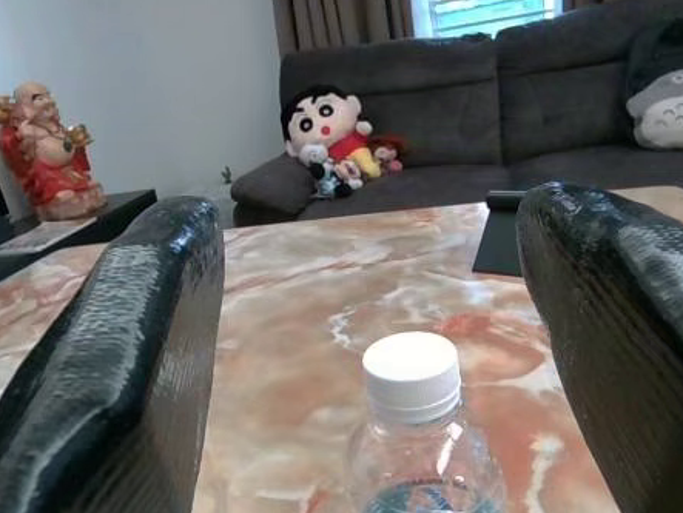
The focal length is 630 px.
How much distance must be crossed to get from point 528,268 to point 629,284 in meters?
0.034

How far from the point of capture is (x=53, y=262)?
894mm

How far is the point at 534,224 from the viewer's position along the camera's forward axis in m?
0.092

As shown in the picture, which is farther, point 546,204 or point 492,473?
point 492,473

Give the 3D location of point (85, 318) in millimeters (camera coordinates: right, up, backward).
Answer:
(-25, -6, -61)

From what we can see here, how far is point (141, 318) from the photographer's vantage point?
6.1 cm

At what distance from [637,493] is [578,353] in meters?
0.017

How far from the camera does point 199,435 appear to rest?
78 mm

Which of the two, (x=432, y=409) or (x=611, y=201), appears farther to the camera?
(x=432, y=409)

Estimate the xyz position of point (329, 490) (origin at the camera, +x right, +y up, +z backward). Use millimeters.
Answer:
(-7, -129, -342)

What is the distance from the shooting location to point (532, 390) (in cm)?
40.2

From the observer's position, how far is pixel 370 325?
527mm

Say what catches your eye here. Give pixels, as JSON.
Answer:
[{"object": "small clear plastic bottle", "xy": [426, 482]}]

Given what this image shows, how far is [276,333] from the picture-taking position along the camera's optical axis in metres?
0.541

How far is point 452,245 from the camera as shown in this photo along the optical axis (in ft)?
2.232

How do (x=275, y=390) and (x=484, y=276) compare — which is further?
(x=484, y=276)

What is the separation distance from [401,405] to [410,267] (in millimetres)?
446

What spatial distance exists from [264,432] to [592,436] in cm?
34.6
